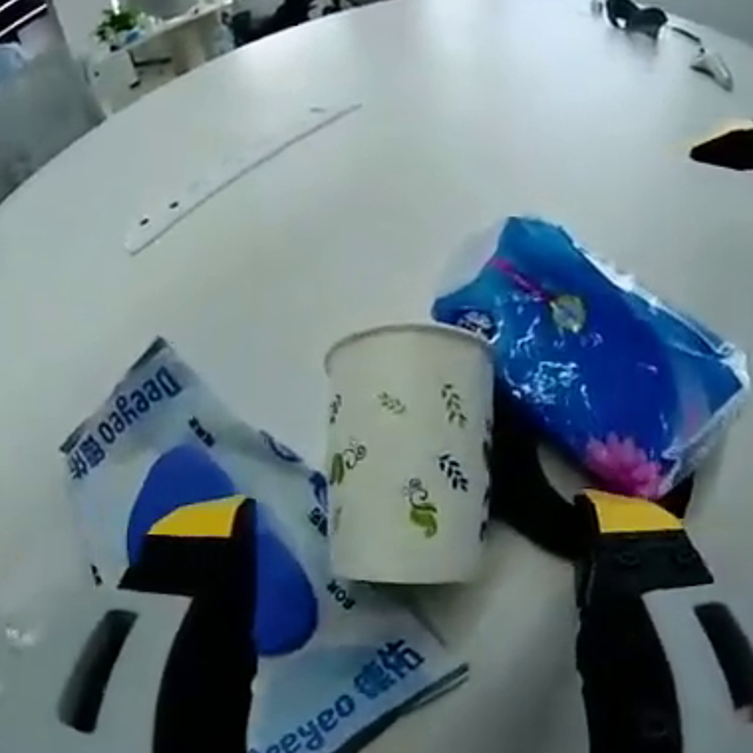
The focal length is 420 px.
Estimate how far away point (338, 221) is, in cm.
29.3
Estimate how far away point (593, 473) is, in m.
0.147
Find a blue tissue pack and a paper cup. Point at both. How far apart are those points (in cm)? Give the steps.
Blue tissue pack: pixel (632, 386), depth ≈ 15.5 cm
Paper cup: pixel (412, 386), depth ≈ 12.8 cm
Offset across the image ≈ 9.3 cm
Depth offset = 15.5 - 12.8 = 2.7 cm
Distance = √(offset across the image² + depth offset²) = √(9.3² + 2.7²) = 9.7 cm
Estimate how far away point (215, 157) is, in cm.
39.1
